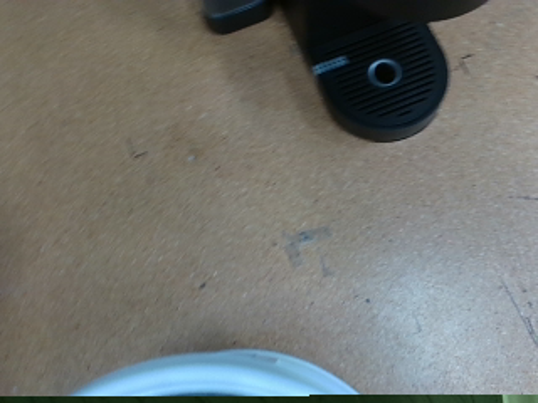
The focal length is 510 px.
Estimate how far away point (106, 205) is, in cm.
50.0
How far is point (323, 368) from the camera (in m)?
0.449
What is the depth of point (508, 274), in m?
0.460
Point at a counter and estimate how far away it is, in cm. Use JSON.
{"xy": [202, 202], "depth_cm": 49.5}
